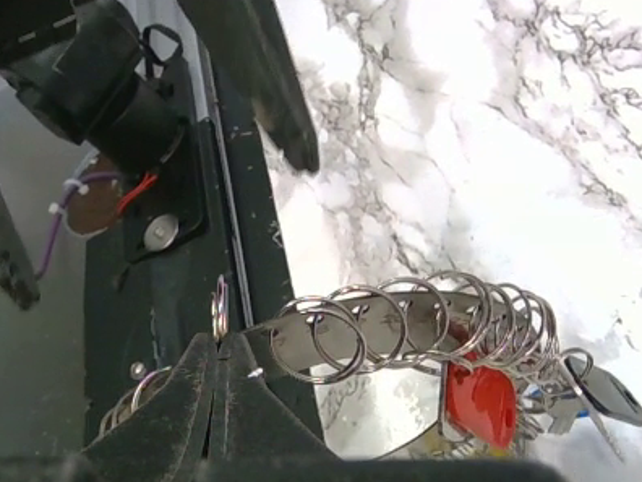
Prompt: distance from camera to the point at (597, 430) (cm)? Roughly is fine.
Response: 27

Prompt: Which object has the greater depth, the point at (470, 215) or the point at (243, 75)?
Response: point at (470, 215)

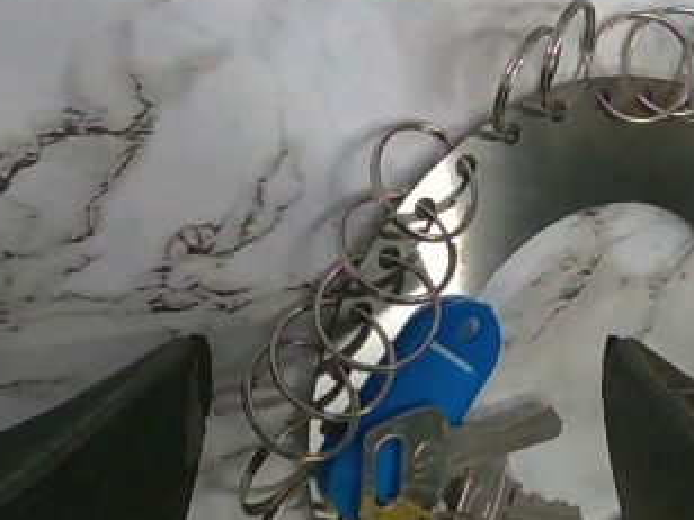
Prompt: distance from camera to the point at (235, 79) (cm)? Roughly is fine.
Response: 15

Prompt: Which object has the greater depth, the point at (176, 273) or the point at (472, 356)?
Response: point at (472, 356)

